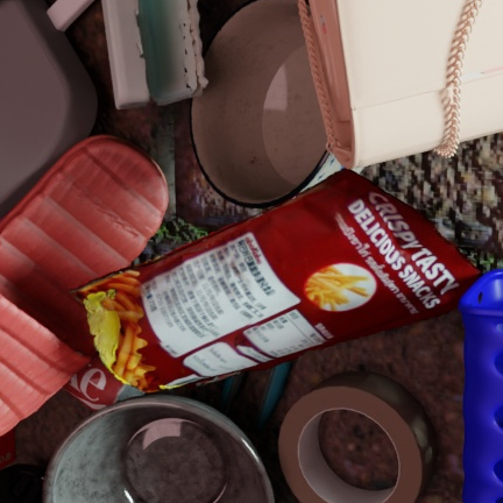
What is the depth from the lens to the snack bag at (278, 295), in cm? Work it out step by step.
Opposite edges: (93, 342), (435, 227)
True size across the line of sight ≈ 20.3 cm
Size in the image = sqrt((435 - 93)^2 + (342 - 227)^2) = 361 px
Focal length ≈ 1070 px
Depth = focal length * true size / size in the image = 1070 * 20.3 / 361 = 60.2 cm
